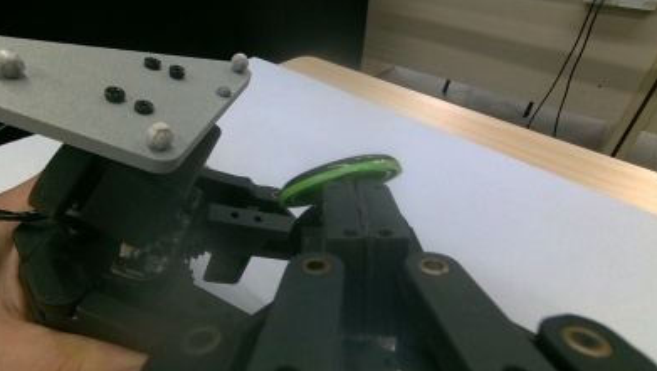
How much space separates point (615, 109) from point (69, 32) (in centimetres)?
149.0

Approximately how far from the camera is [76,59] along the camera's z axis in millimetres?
73

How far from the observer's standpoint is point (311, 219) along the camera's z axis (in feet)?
0.527

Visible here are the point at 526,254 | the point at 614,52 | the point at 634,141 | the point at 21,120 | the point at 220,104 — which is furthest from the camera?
the point at 634,141

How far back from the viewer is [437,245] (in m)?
0.256

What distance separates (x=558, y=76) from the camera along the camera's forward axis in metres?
1.222

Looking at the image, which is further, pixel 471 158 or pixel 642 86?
pixel 642 86

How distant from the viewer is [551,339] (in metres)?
0.063

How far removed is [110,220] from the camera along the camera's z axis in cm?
8.1

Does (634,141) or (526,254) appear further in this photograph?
(634,141)

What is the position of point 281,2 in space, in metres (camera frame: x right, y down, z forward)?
(-0.121, -0.472, 0.933)

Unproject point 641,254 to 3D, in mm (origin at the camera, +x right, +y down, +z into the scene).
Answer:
(211, 47, 250)

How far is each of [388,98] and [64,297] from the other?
0.444 m

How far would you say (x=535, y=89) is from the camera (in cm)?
128.7

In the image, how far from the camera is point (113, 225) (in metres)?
0.082

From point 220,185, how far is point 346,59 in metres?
1.169

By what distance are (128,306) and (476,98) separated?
169.7cm

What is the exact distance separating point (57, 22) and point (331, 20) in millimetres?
717

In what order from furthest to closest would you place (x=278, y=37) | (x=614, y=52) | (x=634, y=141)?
(x=634, y=141)
(x=614, y=52)
(x=278, y=37)

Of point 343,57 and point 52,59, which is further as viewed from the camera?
point 343,57

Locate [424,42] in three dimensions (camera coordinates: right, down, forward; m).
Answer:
(0.379, -0.566, 1.448)

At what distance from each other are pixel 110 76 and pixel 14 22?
0.707m

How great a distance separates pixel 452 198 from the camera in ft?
0.967
